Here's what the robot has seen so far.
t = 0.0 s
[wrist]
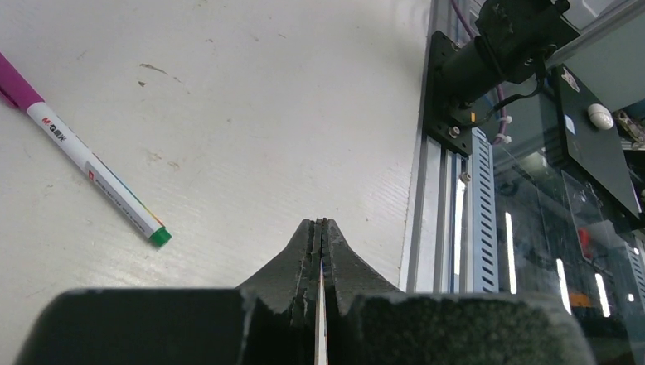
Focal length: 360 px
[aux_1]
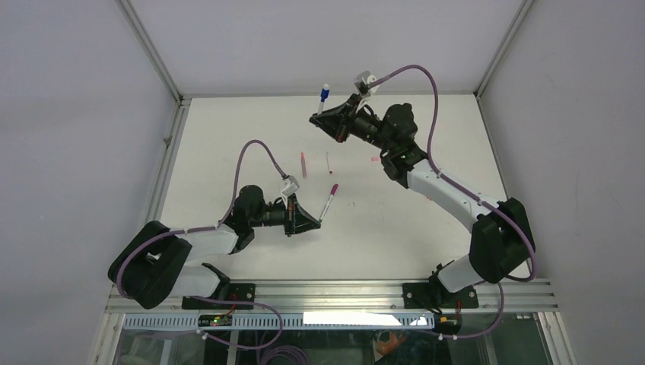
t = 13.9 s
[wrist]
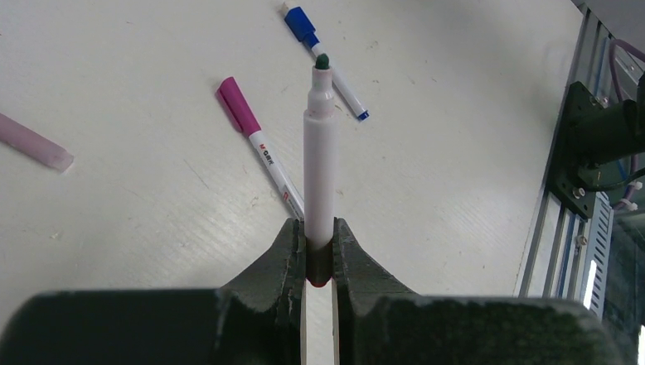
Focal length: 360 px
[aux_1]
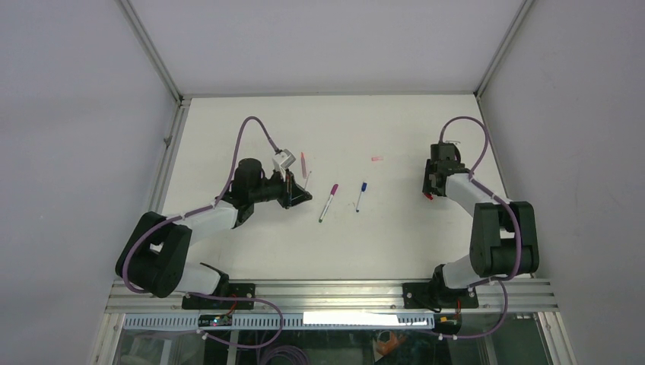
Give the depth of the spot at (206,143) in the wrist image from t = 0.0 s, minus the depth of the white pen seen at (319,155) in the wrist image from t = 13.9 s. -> 5.8 in
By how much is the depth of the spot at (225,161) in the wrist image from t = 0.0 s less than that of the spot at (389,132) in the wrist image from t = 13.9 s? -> 2.4 in
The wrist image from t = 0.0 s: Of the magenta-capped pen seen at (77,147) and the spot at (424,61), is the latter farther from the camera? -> yes
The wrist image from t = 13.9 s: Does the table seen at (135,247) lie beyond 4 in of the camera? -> yes
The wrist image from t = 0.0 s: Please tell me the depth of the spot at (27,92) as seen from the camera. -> about 7.5 in
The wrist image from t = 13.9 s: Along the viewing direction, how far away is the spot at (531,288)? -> about 13.3 in
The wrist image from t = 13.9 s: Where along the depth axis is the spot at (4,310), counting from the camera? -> about 6.6 in
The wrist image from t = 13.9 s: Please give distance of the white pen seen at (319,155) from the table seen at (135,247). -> about 5.9 in
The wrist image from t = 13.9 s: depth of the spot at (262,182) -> about 9.6 in
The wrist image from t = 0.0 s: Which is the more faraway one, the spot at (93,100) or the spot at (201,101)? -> the spot at (201,101)
